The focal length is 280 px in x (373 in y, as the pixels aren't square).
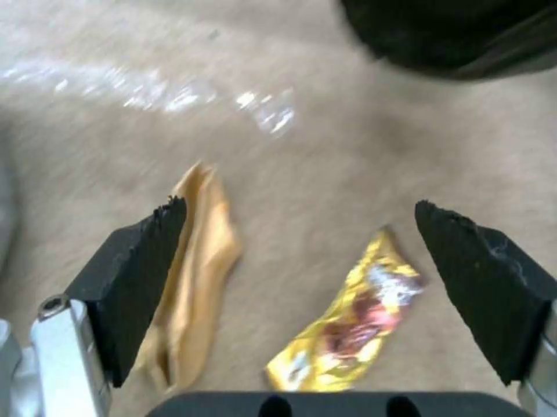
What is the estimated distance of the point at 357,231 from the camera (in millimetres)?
436

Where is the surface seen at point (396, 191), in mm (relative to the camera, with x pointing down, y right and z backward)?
(-23, 198, -480)

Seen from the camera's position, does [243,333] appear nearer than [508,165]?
Yes

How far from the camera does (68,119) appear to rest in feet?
1.416

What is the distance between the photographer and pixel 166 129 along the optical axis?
1.498 feet

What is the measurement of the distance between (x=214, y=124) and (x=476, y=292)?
44.4 centimetres

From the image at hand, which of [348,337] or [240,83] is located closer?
[348,337]

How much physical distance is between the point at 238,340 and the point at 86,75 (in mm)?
406

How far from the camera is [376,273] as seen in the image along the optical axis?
40.8 cm

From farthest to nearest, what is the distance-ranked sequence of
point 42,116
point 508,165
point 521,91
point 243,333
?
point 521,91
point 508,165
point 42,116
point 243,333

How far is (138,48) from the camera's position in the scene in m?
0.487

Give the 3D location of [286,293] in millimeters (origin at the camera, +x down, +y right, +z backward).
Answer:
(84, 10, -379)

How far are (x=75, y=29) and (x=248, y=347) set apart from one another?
1.619 ft

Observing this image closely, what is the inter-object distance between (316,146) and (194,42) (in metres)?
0.261

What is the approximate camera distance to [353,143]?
51.2cm

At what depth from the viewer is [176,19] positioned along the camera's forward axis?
51.5 cm

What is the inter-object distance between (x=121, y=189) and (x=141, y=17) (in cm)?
26.0

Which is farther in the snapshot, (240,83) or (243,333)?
(240,83)

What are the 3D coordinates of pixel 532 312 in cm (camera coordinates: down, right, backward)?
(1.9, 6.4, -7.1)

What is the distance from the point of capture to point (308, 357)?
1.104 feet

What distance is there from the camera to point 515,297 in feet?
0.249

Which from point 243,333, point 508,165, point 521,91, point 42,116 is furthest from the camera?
point 521,91

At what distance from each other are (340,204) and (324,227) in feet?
0.145
